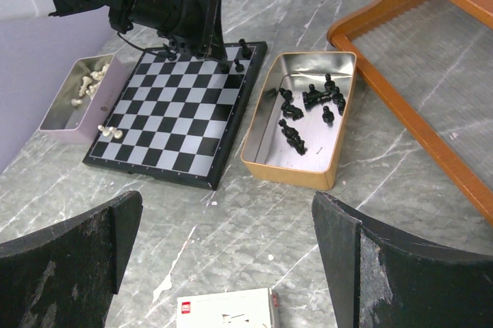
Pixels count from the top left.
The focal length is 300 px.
the checkered board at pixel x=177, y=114 depth value:
51 cm.
the checkered board left-right relation to gripper:
Left.
